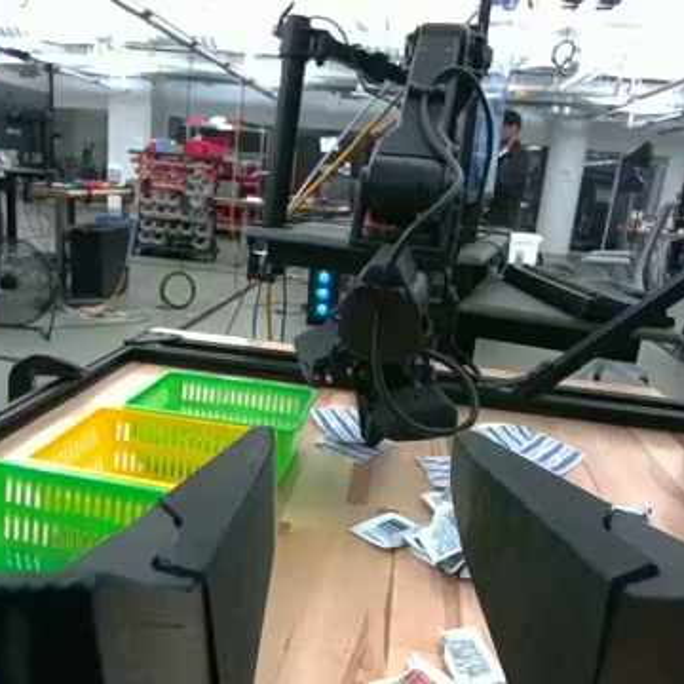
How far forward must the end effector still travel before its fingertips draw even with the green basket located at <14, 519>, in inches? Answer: 8.9 in.
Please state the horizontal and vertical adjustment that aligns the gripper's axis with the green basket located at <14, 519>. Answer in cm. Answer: Left by 19.9 cm, down by 18.1 cm.
